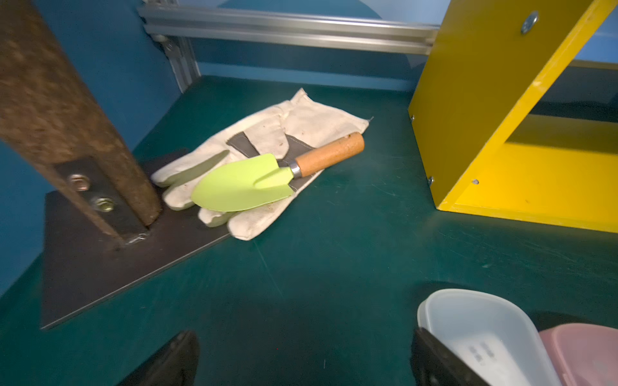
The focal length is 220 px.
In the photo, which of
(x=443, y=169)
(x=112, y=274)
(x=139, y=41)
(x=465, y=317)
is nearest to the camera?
(x=465, y=317)

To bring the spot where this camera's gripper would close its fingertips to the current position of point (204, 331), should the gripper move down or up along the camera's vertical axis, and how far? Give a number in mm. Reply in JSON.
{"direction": "down", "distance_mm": 34}

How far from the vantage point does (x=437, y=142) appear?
0.797 ft

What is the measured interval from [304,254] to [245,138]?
0.161 meters

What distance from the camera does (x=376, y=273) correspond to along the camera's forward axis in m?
0.189

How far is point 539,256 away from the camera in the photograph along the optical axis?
0.203 meters

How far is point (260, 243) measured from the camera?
203 mm

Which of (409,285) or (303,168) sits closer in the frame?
(409,285)

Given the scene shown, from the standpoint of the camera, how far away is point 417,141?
29.4 centimetres

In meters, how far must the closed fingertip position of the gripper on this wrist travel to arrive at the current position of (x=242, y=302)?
0.094

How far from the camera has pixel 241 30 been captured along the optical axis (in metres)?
0.328

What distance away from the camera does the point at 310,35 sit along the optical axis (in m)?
0.319

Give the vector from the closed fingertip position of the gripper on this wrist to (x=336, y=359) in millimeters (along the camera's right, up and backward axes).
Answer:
(22, -48, -56)

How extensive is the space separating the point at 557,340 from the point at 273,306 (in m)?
0.205

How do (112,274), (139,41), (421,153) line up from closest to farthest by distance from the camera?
(112,274) < (421,153) < (139,41)

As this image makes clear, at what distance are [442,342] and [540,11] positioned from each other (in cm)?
20.7

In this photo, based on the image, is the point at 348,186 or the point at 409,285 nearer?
the point at 409,285

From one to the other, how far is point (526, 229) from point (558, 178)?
9.2 cm

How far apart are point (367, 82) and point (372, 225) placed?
29.4 centimetres

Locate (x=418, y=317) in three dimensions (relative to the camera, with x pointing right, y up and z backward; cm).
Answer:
(8.8, -7.7, -16.6)

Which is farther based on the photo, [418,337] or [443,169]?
[443,169]

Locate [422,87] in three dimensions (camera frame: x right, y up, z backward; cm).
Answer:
(16.7, 16.3, -30.7)

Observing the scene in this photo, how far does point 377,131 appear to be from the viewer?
314mm

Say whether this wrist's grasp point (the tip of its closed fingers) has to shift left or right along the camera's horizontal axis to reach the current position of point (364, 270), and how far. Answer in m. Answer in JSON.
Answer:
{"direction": "right", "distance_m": 0.053}

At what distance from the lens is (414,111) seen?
1.055 ft

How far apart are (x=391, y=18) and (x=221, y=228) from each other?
38.5 cm

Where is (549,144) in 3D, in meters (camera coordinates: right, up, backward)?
(0.323, 0.082, -0.285)
